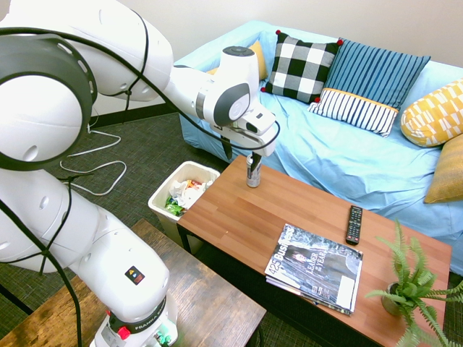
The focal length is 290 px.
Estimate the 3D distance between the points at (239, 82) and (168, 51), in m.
0.242
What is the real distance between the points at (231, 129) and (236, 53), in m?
0.220
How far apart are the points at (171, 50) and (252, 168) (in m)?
0.499
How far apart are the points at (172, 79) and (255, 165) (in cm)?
46.6
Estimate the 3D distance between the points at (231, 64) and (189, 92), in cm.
10.2
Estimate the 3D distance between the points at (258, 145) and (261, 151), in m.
0.018
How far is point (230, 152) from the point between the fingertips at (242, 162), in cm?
4.8
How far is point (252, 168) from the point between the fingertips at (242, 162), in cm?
4.9
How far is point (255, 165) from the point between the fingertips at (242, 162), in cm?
5.8
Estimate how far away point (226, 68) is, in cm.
58.1
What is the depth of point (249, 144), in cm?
75.7
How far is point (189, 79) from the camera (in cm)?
59.6
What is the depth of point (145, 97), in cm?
38.7
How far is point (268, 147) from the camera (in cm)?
71.4
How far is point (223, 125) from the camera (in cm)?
59.6
